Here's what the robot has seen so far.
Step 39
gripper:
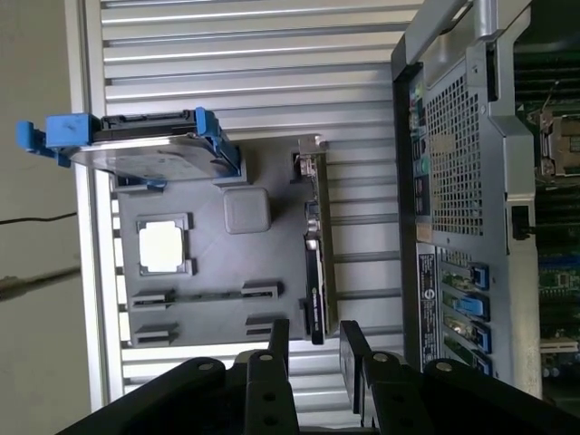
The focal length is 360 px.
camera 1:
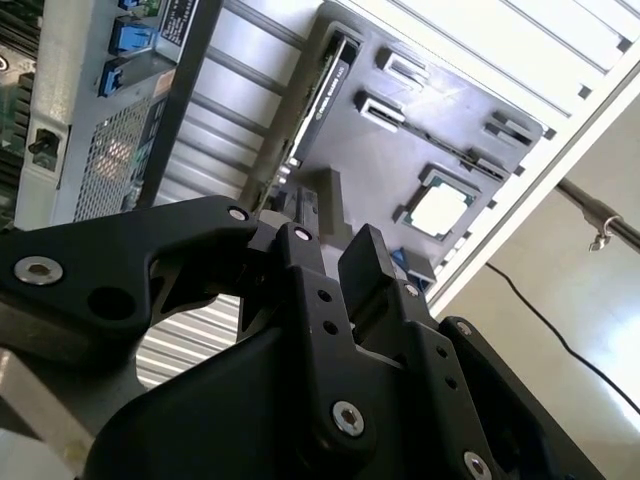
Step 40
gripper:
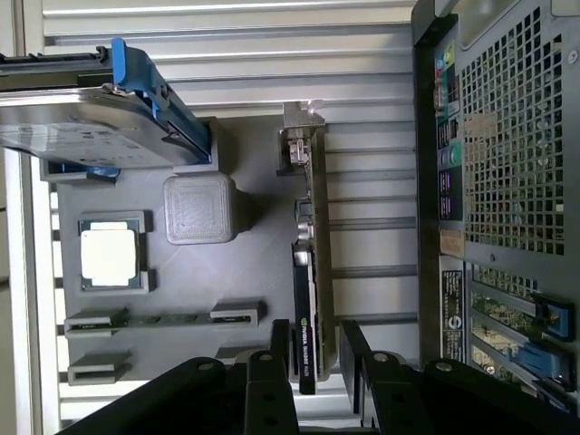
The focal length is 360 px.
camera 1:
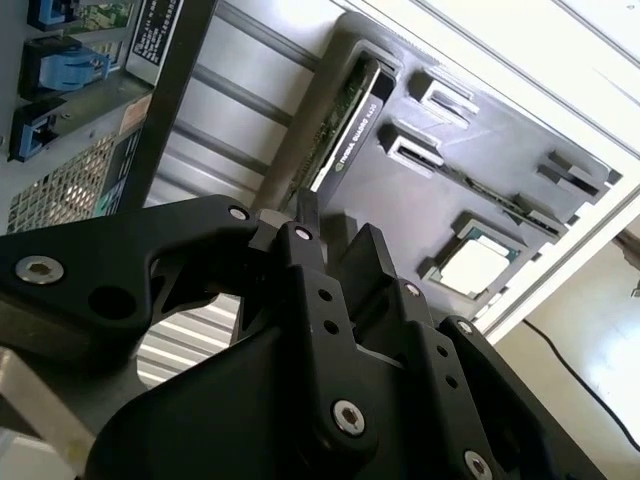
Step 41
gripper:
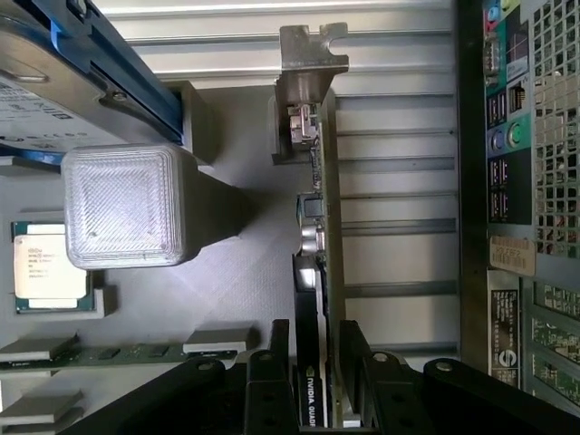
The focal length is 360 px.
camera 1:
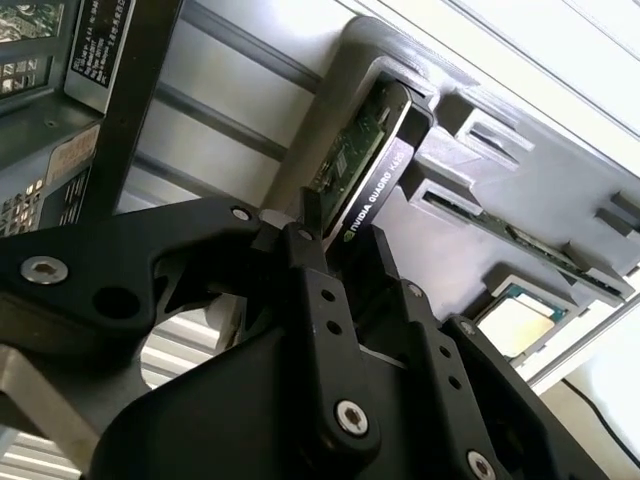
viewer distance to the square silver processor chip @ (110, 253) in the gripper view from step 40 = 27 cm
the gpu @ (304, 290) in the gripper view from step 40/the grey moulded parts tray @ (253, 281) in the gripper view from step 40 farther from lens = the grey moulded parts tray
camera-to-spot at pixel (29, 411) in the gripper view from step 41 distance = 20 cm
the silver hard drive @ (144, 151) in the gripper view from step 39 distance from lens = 24 cm
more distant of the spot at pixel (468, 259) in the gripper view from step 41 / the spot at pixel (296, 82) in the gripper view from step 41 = the spot at pixel (468, 259) in the gripper view from step 41
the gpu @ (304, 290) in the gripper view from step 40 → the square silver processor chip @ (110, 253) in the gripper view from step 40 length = 16 cm
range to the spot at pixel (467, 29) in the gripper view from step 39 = 23 cm
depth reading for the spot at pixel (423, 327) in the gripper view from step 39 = 36 cm
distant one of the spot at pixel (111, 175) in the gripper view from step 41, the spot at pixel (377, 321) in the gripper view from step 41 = the spot at pixel (377, 321) in the gripper view from step 41
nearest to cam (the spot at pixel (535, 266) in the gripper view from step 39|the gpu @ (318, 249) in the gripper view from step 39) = the spot at pixel (535, 266) in the gripper view from step 39
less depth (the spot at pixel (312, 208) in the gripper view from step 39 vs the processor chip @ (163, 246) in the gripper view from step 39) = the spot at pixel (312, 208) in the gripper view from step 39
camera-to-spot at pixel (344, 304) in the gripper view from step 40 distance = 29 cm
